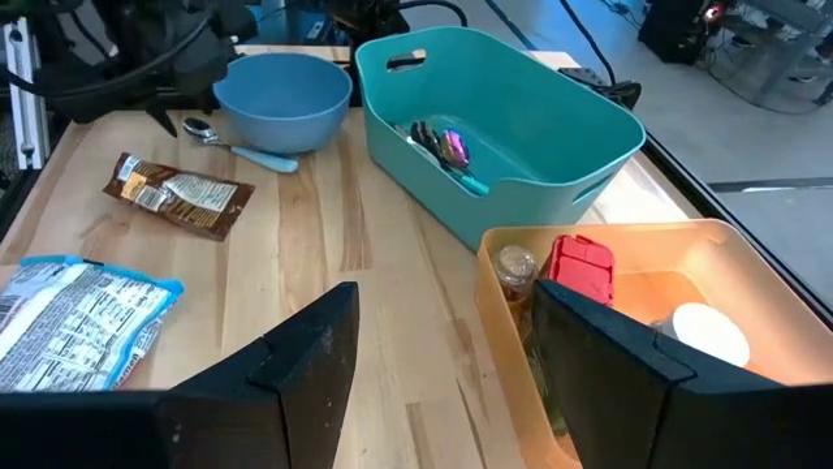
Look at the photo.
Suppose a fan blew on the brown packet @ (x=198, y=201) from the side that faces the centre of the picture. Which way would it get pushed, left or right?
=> left
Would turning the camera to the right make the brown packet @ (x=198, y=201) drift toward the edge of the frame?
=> yes
